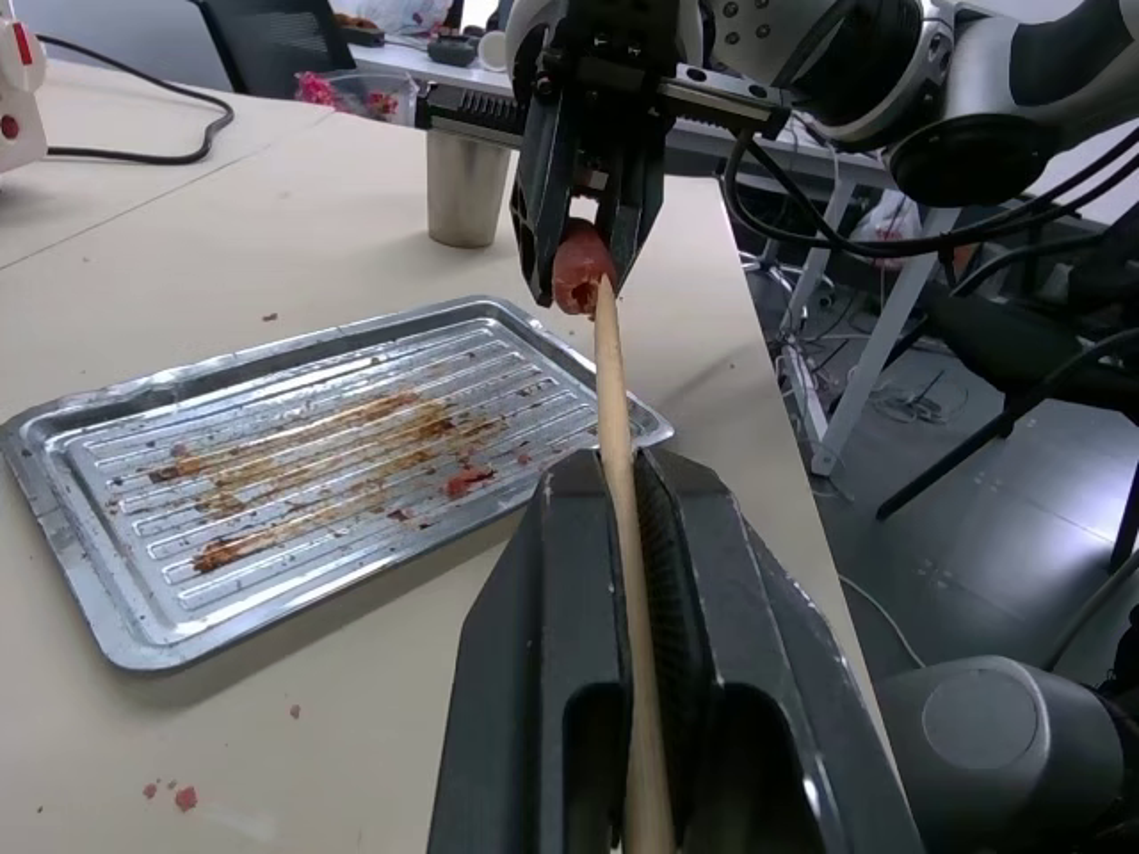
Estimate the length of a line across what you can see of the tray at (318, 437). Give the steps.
Real size ~ 23.6 cm
Edge pixels: (59, 559), (545, 331)
Size in the image = sqrt((545 - 59)**2 + (559 - 331)**2) = 537 px
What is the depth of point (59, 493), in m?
0.234
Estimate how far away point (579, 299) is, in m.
0.171
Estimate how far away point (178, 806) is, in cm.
16.9
